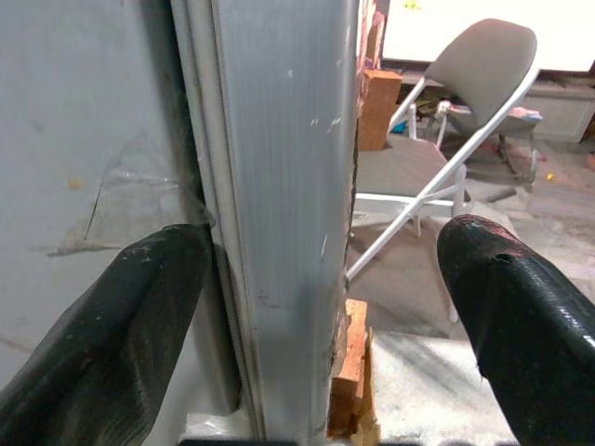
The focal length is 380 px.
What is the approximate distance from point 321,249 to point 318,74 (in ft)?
0.15

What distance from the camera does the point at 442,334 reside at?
1.00 meters

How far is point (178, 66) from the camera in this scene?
9.1 cm

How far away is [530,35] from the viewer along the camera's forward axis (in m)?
0.78

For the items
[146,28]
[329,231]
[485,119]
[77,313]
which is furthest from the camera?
[485,119]

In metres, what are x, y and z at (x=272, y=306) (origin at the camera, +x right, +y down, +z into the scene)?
(-0.008, 0.026, 0.114)

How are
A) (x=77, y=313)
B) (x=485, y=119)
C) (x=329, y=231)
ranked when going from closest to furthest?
(x=77, y=313) → (x=329, y=231) → (x=485, y=119)

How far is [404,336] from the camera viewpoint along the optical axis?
3.258ft

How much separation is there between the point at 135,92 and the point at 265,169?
1.37 inches

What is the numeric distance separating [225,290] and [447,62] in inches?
40.76

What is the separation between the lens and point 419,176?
0.94 metres

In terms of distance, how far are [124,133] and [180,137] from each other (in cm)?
1.3

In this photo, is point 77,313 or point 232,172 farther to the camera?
point 232,172

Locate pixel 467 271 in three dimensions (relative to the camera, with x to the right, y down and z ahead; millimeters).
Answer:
(38, 11, 84)

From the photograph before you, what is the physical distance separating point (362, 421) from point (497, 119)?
2.340 ft

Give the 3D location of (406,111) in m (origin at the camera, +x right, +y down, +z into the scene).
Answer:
(0.307, -0.314, 1.071)

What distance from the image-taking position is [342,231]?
108 millimetres

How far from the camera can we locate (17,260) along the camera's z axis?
107 millimetres

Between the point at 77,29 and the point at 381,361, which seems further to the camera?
the point at 381,361

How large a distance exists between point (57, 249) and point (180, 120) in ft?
0.18

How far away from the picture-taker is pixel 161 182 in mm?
95

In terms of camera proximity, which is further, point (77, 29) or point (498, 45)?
point (498, 45)

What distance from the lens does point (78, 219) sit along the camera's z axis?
10.2 centimetres
